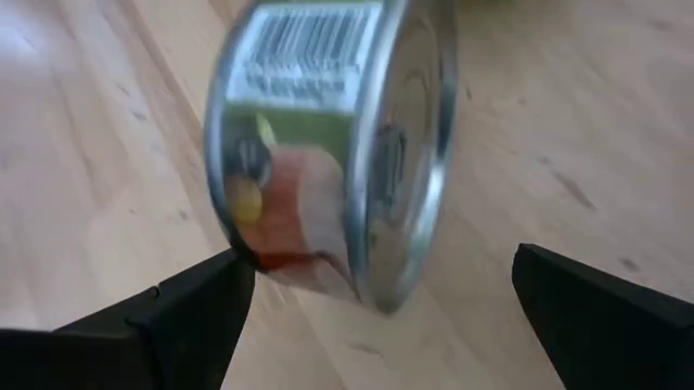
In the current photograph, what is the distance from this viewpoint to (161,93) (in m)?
0.202

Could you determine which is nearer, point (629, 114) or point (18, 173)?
point (629, 114)

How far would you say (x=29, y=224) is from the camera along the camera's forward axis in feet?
0.743

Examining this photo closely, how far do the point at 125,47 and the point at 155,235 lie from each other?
13.2cm

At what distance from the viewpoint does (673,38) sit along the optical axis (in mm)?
115

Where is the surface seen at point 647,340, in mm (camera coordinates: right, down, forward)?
(54, 26, 62)

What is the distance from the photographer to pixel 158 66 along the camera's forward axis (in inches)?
8.18

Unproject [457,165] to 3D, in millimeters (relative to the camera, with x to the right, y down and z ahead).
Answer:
(41, -12, 134)

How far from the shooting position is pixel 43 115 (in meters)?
0.245

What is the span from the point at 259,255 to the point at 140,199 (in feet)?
0.486

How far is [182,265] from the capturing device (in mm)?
173

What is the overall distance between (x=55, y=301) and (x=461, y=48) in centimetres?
25.8

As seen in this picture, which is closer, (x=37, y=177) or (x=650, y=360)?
(x=650, y=360)

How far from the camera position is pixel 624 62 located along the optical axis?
11.9 centimetres

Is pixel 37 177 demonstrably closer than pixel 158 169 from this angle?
No

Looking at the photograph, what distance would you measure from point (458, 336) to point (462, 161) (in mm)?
64

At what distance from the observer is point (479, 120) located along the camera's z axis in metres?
0.133
